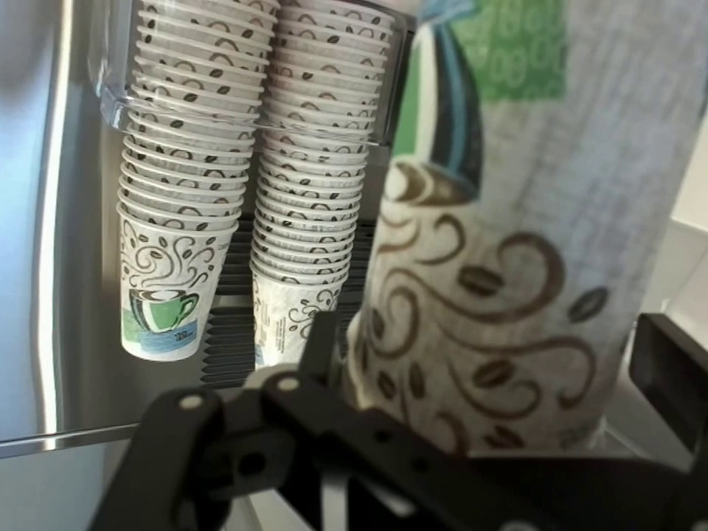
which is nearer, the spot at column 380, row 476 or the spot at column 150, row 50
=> I'd say the spot at column 380, row 476.
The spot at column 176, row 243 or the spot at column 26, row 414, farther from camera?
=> The spot at column 26, row 414 lies farther out.
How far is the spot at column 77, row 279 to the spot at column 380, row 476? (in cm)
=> Just about 47.3 centimeters.
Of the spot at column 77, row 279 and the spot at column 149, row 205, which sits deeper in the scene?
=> The spot at column 77, row 279 is deeper.
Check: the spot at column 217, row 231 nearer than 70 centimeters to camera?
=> Yes.
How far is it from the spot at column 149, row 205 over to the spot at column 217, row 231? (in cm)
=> 4.9 centimeters
